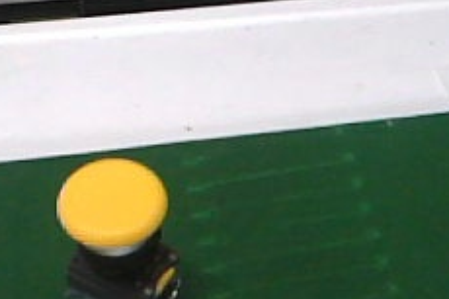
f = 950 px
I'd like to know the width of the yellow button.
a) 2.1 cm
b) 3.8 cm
b) 3.8 cm
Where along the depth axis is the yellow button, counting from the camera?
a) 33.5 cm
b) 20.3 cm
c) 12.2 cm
a) 33.5 cm
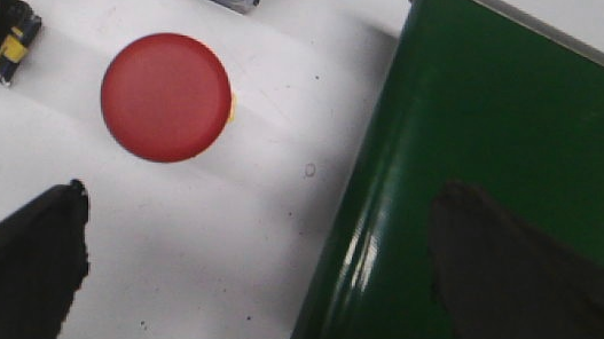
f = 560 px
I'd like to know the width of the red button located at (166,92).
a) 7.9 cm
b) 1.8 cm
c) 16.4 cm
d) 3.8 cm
d) 3.8 cm
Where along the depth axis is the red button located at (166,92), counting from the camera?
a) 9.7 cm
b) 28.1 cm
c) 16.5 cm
c) 16.5 cm
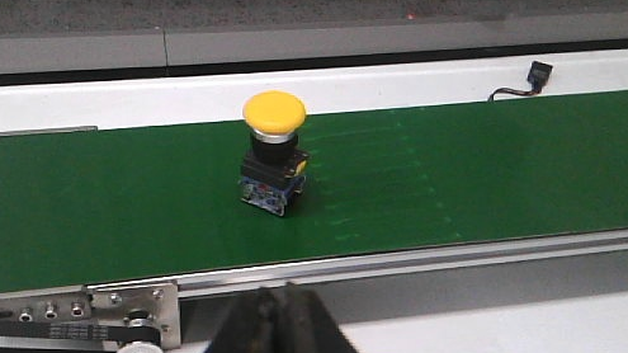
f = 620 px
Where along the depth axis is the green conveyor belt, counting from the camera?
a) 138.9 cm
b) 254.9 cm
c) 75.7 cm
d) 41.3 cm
d) 41.3 cm
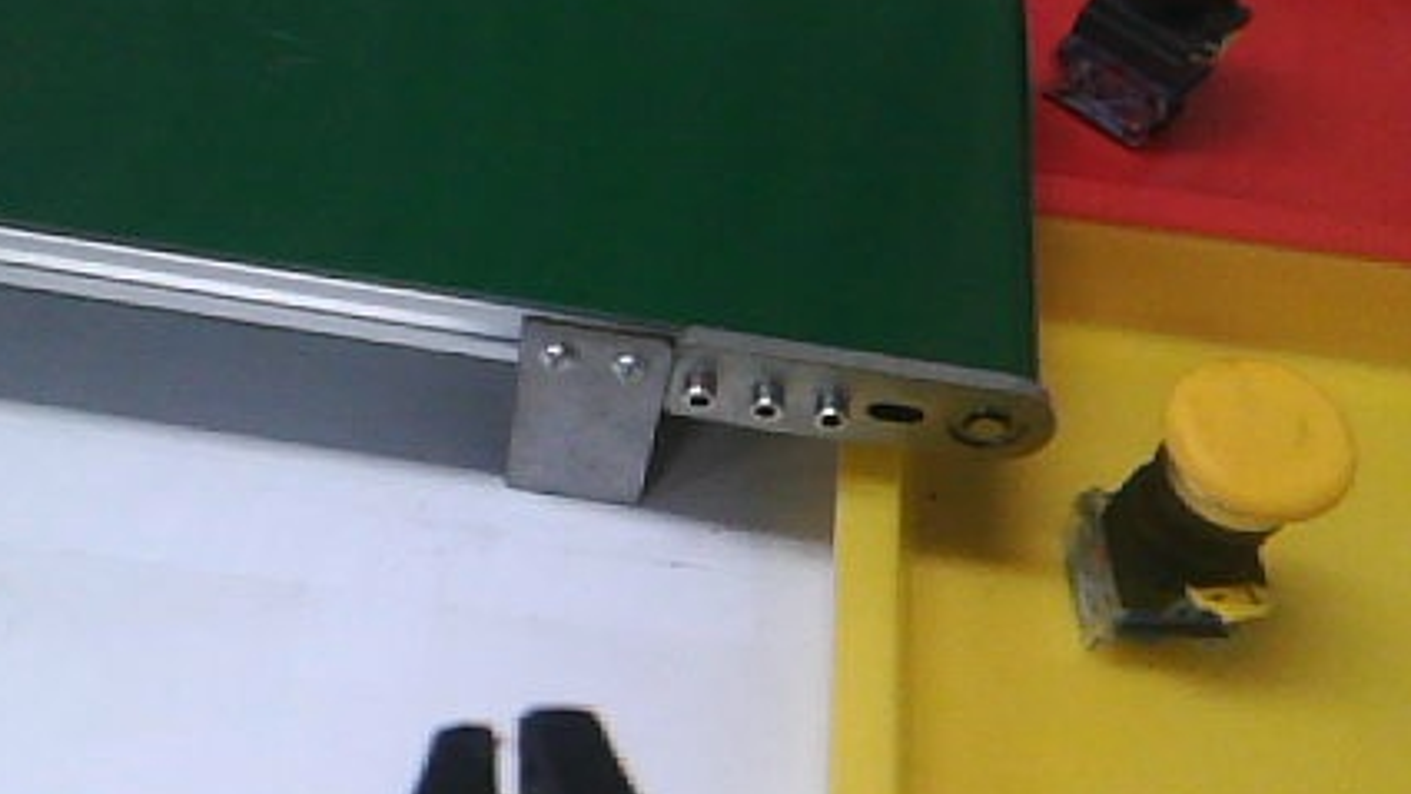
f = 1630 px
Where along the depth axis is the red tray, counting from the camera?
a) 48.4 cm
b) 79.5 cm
a) 48.4 cm
